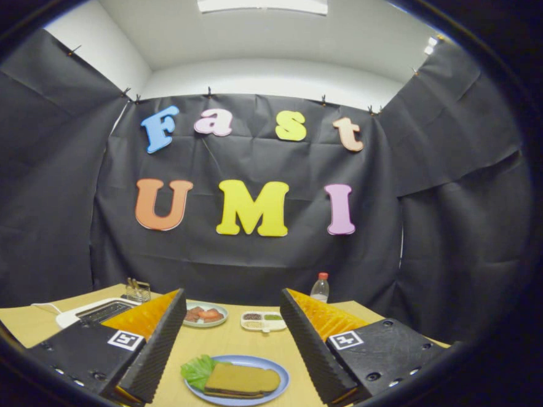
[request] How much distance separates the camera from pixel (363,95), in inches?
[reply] 49 inches
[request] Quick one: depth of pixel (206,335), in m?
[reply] 0.45 metres
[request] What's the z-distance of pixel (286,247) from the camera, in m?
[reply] 0.97 metres
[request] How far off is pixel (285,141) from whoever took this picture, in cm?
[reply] 109 centimetres
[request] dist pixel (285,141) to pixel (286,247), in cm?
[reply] 67 centimetres
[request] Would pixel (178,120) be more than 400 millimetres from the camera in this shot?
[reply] Yes
